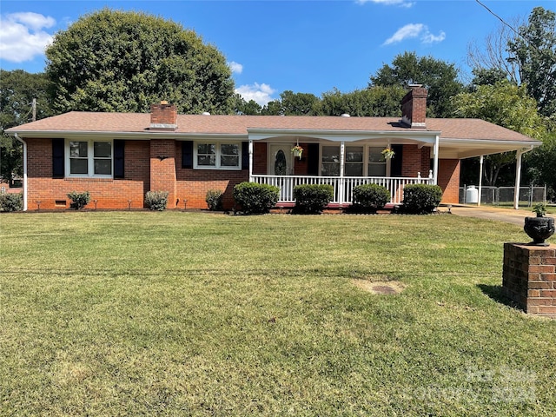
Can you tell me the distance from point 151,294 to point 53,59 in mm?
27898

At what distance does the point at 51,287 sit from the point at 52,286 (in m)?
0.07

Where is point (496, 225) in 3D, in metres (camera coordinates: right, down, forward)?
(5.43, 0.42, 9.43)

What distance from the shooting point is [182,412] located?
2338mm

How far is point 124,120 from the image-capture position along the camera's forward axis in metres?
15.7

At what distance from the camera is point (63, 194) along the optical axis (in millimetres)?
14188

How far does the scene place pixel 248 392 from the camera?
2531 millimetres

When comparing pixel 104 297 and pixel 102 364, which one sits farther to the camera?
pixel 104 297

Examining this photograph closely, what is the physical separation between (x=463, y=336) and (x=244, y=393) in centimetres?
197

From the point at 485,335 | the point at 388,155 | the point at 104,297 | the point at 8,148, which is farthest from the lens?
the point at 8,148

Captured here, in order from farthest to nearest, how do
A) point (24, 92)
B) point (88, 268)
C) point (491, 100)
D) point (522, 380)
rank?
1. point (24, 92)
2. point (491, 100)
3. point (88, 268)
4. point (522, 380)

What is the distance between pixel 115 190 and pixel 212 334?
493 inches

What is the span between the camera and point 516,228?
8.83 meters

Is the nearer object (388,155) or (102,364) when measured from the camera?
(102,364)

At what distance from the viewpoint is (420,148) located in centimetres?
1455

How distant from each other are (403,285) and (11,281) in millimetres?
4765

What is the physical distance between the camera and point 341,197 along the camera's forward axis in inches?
516

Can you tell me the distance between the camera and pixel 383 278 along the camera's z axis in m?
4.79

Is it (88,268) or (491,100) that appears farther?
(491,100)

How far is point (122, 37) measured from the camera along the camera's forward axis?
25.6 m

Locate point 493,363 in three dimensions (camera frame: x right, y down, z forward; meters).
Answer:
(1.62, 1.17, 2.85)

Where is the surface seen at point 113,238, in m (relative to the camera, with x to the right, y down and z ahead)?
(-3.31, 0.60, 7.63)

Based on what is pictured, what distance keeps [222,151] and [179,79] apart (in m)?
15.1
